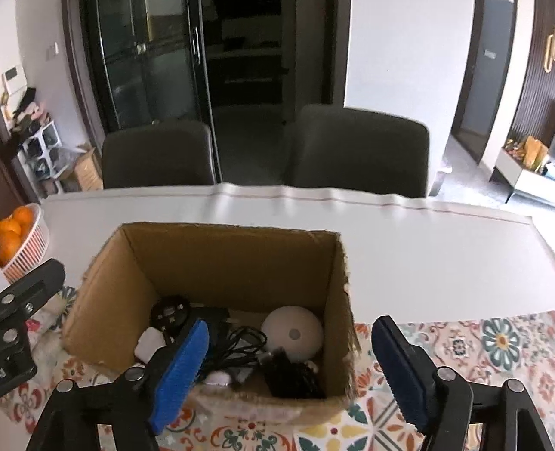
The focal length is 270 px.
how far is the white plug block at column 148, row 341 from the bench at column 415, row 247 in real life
17.1 inches
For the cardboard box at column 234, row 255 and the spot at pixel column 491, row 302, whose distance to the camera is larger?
the spot at pixel column 491, row 302
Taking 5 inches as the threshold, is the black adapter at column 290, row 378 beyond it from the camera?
yes
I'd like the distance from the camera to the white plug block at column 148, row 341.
10.4 inches
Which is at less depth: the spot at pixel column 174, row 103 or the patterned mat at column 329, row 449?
the patterned mat at column 329, row 449
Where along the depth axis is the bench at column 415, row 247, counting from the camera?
16.4 inches
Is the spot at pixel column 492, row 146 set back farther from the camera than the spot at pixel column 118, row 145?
yes
